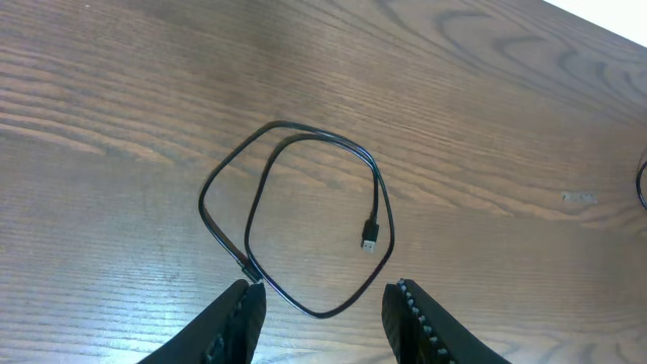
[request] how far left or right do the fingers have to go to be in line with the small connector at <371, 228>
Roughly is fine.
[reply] 5 centimeters to the right
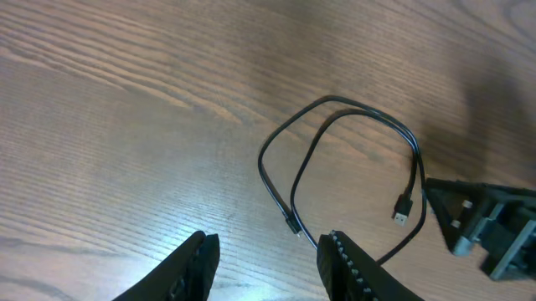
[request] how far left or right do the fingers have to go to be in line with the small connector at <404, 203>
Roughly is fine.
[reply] 17 centimeters to the right
